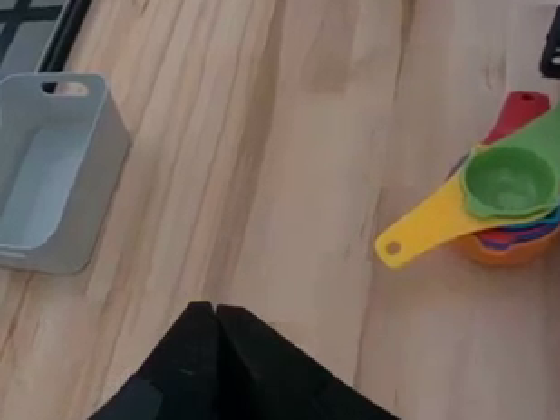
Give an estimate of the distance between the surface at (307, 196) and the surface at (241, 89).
~151 mm

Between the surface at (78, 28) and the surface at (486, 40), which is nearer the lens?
the surface at (486, 40)

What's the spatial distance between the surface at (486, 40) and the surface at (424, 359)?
~316 mm

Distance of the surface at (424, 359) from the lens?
~467 mm

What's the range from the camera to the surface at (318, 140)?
~580 mm

